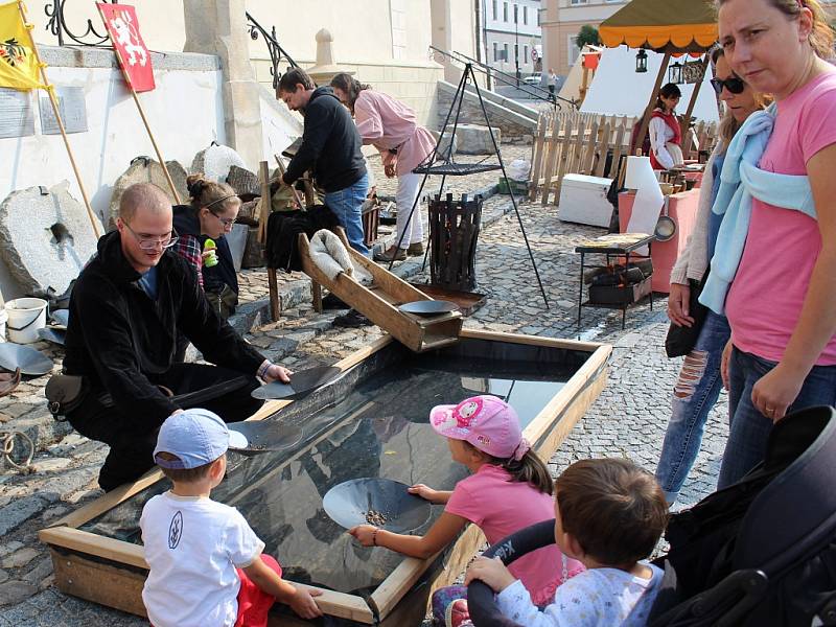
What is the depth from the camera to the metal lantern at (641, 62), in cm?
1134.8
